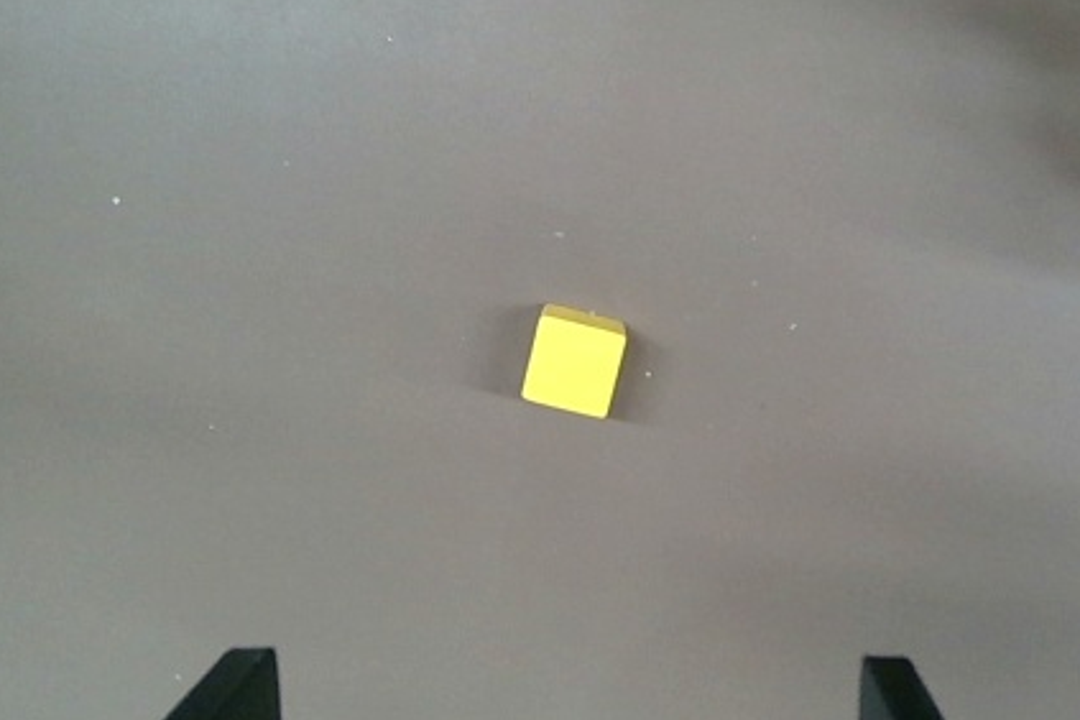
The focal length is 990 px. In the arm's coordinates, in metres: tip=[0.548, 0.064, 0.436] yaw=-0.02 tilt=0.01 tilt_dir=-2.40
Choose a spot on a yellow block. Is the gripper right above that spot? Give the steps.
Yellow block: pixel (578, 348)
Spot straight below the gripper: (625, 338)
Error right in the picture ≈ -0.027 m
Error up in the picture ≈ -0.006 m
Picture right, in the arm's axes = (cos(yaw), sin(yaw)) = (cos(-0.02), sin(-0.02)) = (1.000, -0.020)
Picture up, in the arm's axes = (-sin(yaw), cos(yaw)) = (0.020, 1.000)
Move = error right × picture right + error up × picture up = -0.027 × (1.000, -0.020) + (-0.006) × (0.020, 1.000) = (-0.027, -0.005) m
New position = tip + move = (0.548, 0.064) + (-0.027, -0.005) = (0.521, 0.059) m
Distance to move = √((-0.027)² + (-0.005)²) = 0.027 m
Lined up (within 0.02 m)? 0.027 ≥ 0.02, so no
